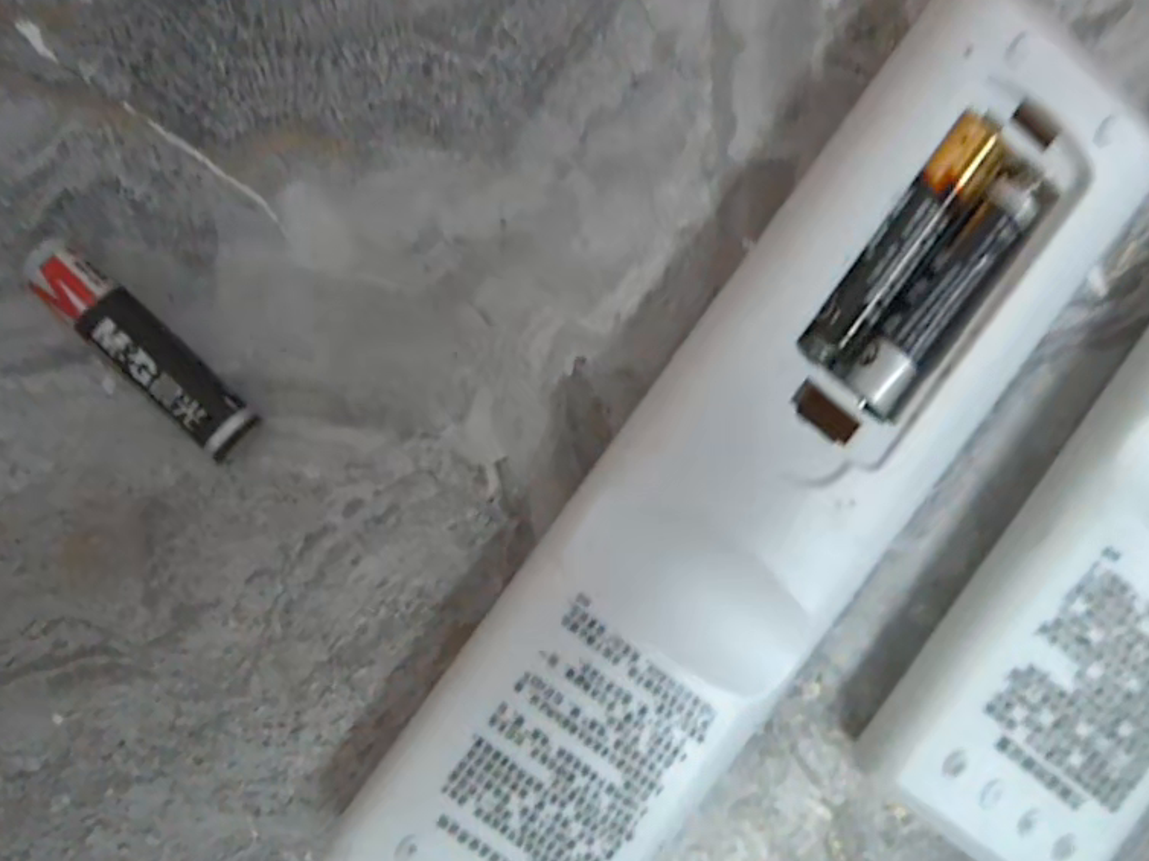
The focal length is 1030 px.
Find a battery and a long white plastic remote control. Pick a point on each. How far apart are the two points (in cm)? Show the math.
Battery: pixel (90, 302), depth ≈ 16.6 cm
Long white plastic remote control: pixel (985, 176), depth ≈ 17.3 cm
Difference across the image ≈ 14.8 cm
Depth difference = 17.3 - 16.6 = 0.7 cm
Straight-line distance = sqrt(difference across the image^2 + depth difference^2) = sqrt(14.8^2 + 0.7^2) = 14.8 cm
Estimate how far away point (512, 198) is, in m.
0.182
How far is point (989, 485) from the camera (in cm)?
19.7
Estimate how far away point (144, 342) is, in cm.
16.9
